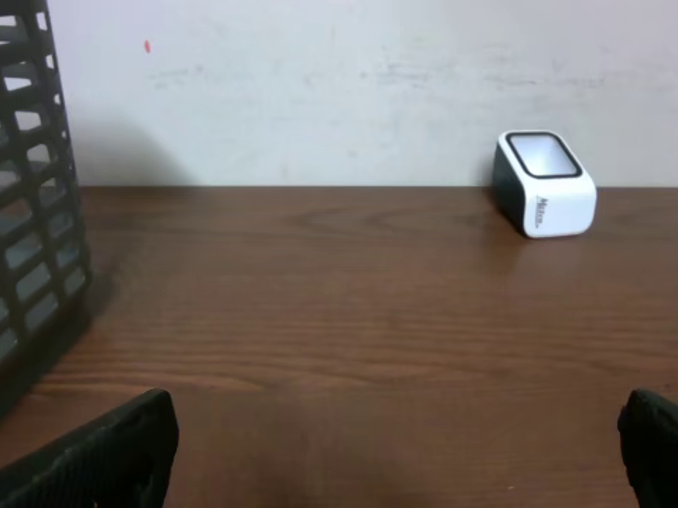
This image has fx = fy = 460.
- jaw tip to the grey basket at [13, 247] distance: 28.0 centimeters
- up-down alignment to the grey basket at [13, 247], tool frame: down 4.0 centimeters
